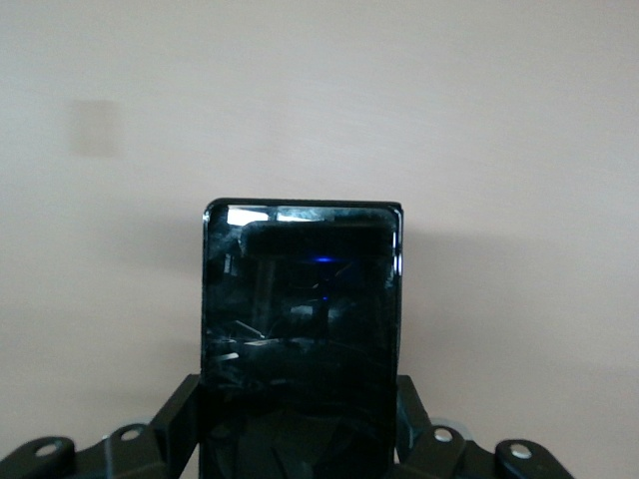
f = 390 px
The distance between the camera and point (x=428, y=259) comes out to 21.5 centimeters.
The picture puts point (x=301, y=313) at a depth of 13.2 centimeters.
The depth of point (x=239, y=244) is 13.2 centimeters.
